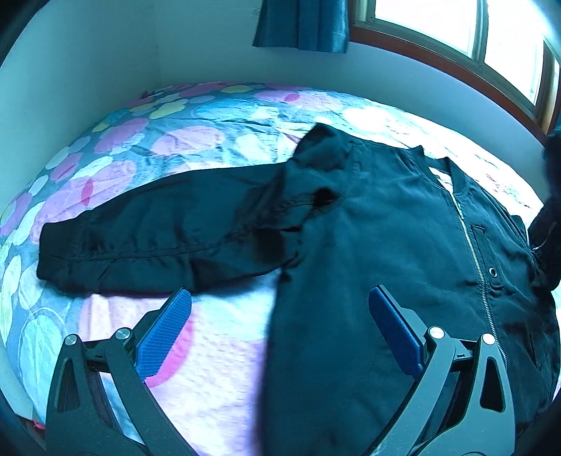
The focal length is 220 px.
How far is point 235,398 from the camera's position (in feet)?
0.384

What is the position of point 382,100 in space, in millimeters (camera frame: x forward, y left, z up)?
(665, -397, 488)

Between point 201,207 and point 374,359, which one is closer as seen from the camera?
point 374,359

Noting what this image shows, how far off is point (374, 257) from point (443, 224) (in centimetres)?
14.8

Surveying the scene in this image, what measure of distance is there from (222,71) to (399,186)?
0.889 metres

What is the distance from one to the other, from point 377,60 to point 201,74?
0.759 metres

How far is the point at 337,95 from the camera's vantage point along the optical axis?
545 millimetres

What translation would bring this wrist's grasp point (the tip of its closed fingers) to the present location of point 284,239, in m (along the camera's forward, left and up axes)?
(0.047, -0.004, 0.024)

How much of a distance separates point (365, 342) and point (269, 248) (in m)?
0.113

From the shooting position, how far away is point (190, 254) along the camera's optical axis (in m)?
0.189

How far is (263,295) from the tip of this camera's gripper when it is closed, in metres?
0.056

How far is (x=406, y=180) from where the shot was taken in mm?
298

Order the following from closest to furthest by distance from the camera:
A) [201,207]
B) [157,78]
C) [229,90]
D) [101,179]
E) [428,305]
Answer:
1. [428,305]
2. [201,207]
3. [101,179]
4. [229,90]
5. [157,78]

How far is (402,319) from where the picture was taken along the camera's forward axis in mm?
74

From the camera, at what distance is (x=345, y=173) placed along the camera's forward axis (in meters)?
0.268

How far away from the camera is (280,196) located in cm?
19.9

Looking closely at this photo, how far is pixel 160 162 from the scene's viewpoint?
30.6 cm

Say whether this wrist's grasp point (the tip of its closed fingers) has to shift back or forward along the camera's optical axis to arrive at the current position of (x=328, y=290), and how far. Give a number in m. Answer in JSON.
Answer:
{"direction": "forward", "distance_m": 0.039}

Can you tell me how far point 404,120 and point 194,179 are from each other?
54.5cm

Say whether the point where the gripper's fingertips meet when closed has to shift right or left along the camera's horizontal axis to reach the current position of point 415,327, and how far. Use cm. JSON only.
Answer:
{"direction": "right", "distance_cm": 5.4}

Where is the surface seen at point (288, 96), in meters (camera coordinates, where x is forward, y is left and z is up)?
(0.526, -0.022, 0.365)

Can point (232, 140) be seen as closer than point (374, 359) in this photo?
No

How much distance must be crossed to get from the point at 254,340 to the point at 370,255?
5.36 inches

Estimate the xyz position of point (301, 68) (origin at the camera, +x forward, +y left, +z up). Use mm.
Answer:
(673, -81, 617)

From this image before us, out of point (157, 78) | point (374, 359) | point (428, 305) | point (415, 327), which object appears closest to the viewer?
point (415, 327)

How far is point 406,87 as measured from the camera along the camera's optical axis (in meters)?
0.590
